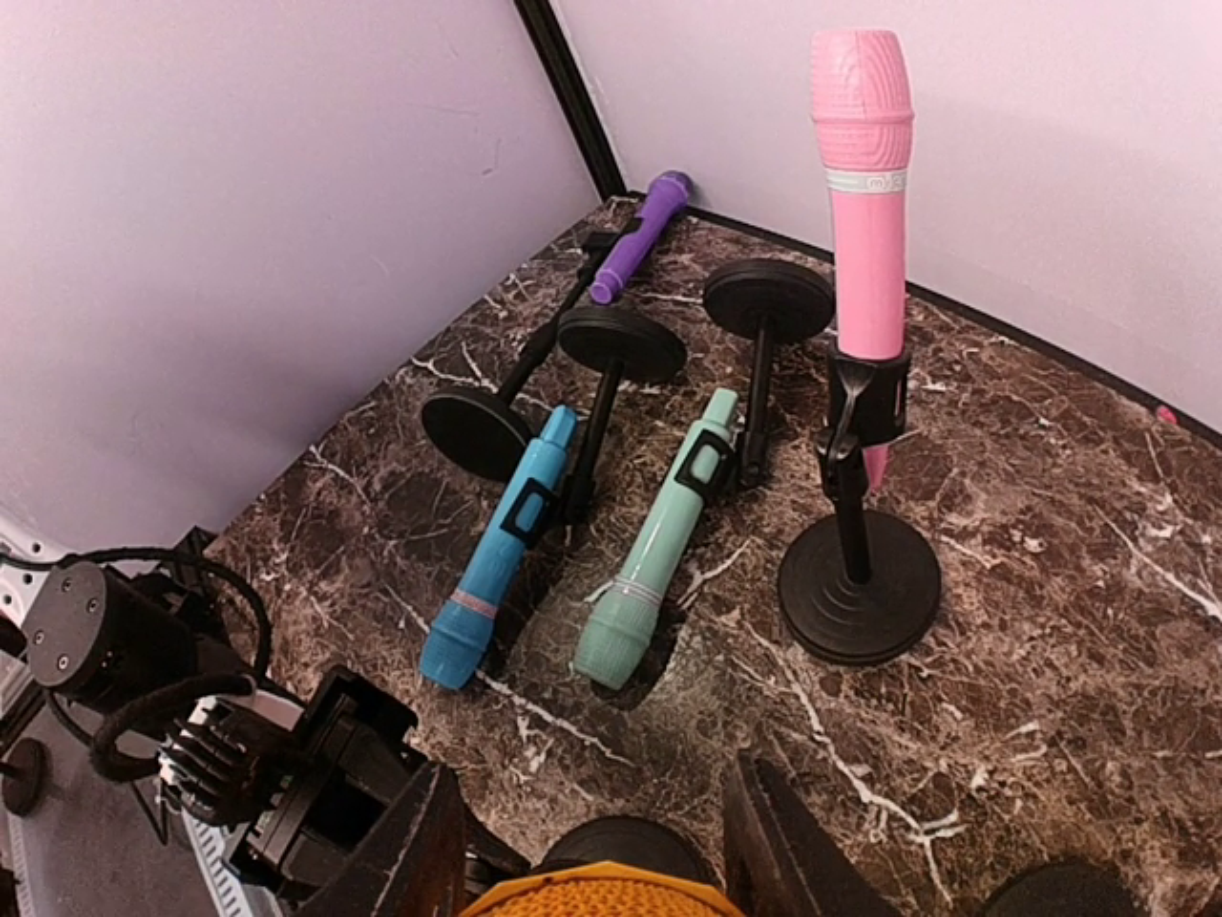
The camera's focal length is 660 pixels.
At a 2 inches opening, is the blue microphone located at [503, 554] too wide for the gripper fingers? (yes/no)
No.
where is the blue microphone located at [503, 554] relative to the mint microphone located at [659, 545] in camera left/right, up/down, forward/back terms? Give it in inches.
4.4 to the left, then 0.5 down, then 1.5 forward
